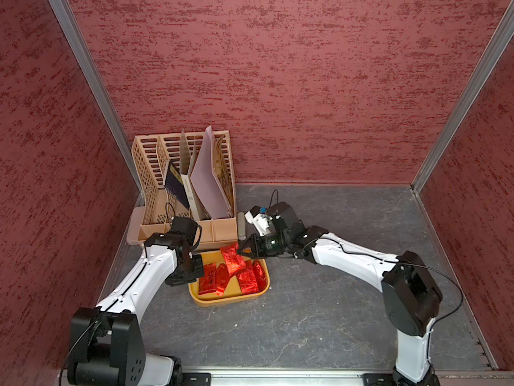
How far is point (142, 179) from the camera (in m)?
1.040
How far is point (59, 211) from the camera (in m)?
0.776
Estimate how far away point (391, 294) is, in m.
0.492
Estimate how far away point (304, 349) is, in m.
0.824
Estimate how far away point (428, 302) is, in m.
0.518
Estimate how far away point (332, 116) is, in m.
1.015
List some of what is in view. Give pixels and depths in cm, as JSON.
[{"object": "brown cardboard sheet", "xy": [184, 144], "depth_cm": 101.9}, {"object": "beige thin book", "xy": [194, 211], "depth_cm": 95.4}, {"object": "dark blue booklet", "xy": [173, 179], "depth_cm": 97.3}]
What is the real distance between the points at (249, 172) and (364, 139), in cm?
47.6
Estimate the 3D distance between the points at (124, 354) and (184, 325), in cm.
46.4
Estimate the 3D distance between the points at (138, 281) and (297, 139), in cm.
79.3
